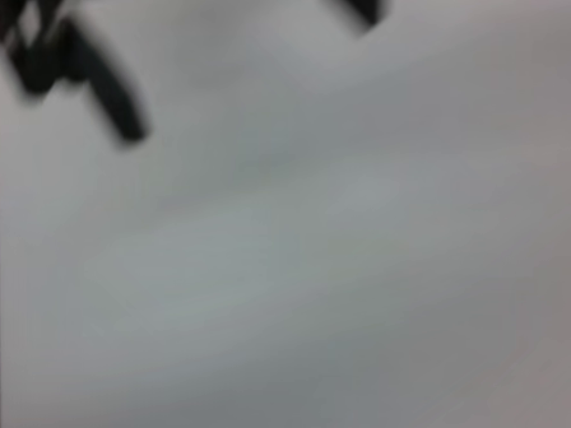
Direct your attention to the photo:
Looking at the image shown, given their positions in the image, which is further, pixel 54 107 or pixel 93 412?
pixel 54 107

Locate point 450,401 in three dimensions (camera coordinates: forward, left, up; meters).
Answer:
(0.269, -0.057, -0.065)

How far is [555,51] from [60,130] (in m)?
0.23

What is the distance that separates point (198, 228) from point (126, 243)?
0.108 feet

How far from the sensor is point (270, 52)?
368 mm

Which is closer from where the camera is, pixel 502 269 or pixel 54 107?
pixel 502 269

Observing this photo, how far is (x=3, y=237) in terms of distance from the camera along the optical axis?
13.82 inches

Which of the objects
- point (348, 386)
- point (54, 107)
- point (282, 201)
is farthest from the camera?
point (54, 107)

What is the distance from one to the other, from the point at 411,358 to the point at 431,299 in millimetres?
24

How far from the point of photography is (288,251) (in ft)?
1.03

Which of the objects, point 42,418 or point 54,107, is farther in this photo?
point 54,107

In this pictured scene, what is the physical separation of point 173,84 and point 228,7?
5.1cm

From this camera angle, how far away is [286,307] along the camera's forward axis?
0.987 ft

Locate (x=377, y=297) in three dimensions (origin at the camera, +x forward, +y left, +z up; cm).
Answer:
(29.4, -3.5, -3.2)

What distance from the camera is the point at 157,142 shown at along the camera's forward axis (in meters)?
0.36

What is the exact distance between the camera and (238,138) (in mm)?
347

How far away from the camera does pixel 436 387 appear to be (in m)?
0.27

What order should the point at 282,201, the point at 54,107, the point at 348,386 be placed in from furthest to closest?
1. the point at 54,107
2. the point at 282,201
3. the point at 348,386

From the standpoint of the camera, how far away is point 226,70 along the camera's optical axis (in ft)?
1.21

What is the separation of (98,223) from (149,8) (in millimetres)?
126

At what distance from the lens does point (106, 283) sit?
1.069ft

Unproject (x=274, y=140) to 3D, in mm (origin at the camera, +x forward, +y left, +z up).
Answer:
(342, 5, 32)
